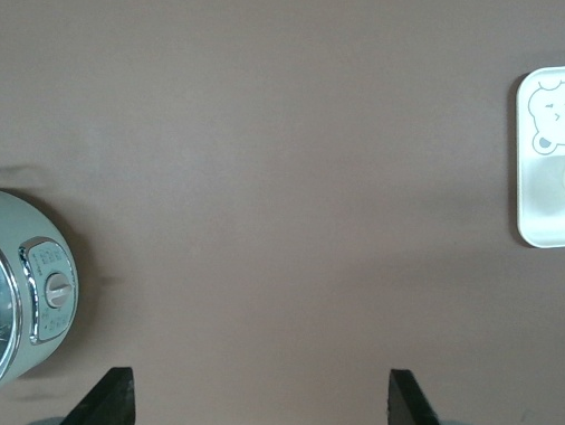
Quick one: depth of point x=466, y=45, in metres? 0.539
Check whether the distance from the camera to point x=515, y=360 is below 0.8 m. yes
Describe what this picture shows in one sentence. A mostly bare, brownish-grey surface is seen between two dark gripper fingers, with part of a pale green appliance with a dial at the left edge and part of a white tray with a cartoon animal drawing at the right edge.
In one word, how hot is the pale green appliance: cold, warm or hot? Unknown
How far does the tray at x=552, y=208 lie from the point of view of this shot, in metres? 0.544
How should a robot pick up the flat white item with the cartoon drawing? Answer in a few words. Grip it by its rim.
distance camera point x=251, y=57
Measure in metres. 0.552
